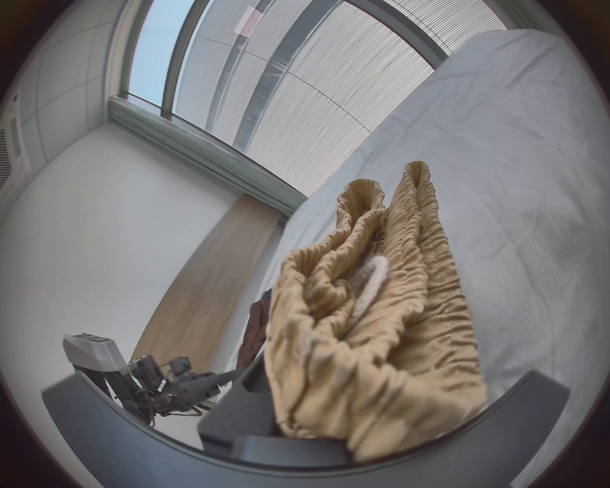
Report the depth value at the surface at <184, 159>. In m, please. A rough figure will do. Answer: 1.17 m
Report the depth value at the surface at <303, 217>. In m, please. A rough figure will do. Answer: 1.02 m
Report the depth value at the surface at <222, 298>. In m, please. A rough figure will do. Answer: 0.88 m
